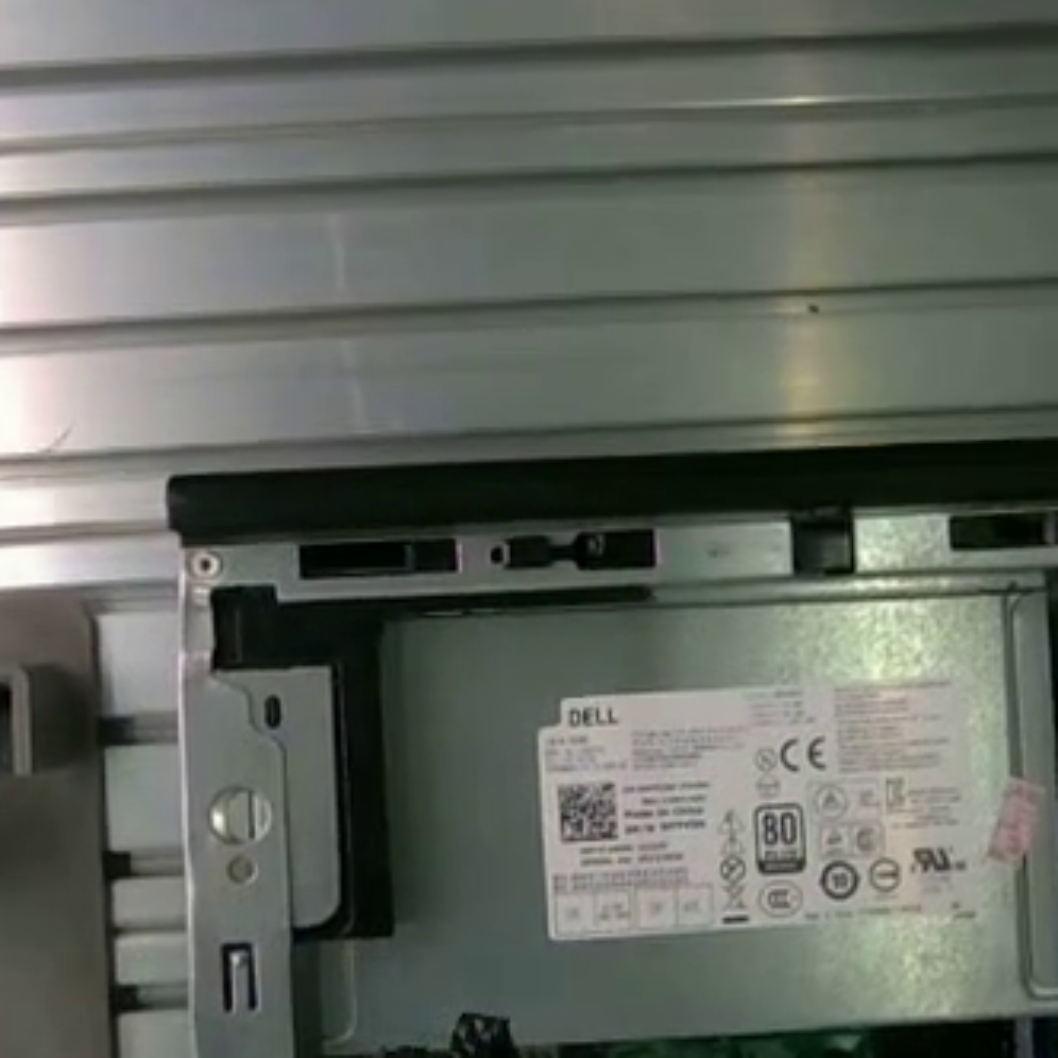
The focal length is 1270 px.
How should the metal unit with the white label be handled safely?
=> Make sure it is unplugged first, then hold it by its metal casing without opening it.
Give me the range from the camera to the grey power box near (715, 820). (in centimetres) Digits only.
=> 22.2
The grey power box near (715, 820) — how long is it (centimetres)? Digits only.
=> 11.2
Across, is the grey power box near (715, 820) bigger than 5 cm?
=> yes
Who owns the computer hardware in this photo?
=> Can't tell from the photo.
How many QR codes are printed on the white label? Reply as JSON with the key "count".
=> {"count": 1}
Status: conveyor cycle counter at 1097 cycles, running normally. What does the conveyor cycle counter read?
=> The conveyor cycle counter reads 1097 cycles.
